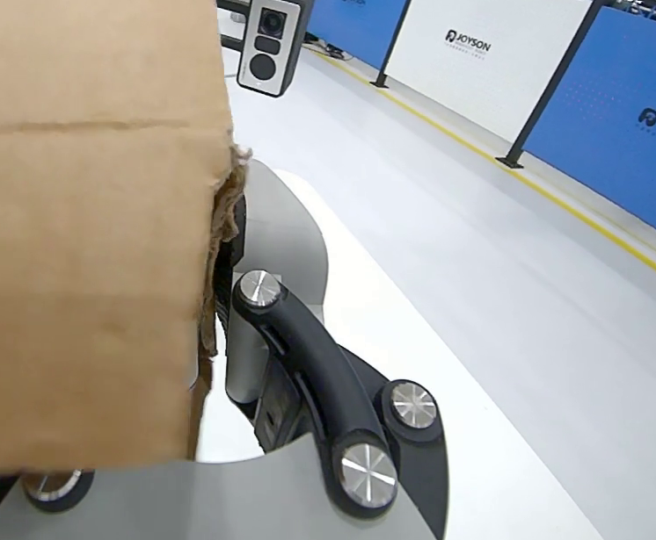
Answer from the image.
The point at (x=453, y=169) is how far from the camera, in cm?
Its depth is about 259.3 cm.
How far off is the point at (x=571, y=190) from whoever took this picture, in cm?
I'd say 279.0 cm.
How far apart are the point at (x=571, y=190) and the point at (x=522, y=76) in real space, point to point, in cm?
approx 75.1 cm
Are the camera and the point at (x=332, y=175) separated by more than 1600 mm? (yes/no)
Yes.
